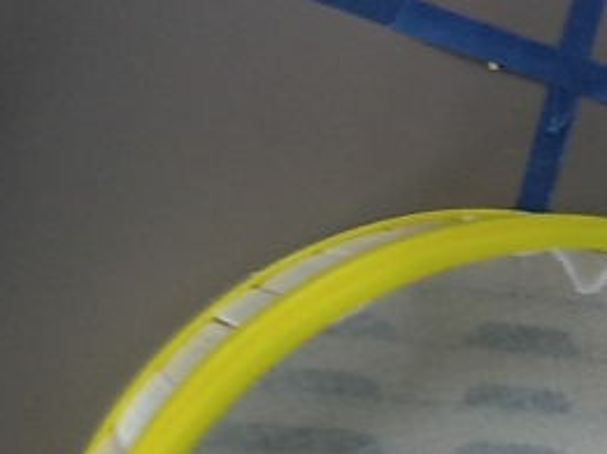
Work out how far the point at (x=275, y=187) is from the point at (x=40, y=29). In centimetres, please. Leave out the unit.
6.6
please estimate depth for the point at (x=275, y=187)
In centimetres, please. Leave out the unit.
27.1
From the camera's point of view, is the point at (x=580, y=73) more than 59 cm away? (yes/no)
no
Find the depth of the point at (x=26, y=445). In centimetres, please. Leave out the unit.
25.6
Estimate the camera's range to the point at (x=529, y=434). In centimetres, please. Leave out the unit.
27.0
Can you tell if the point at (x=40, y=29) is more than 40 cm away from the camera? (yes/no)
no
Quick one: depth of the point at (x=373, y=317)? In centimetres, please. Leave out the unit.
25.6
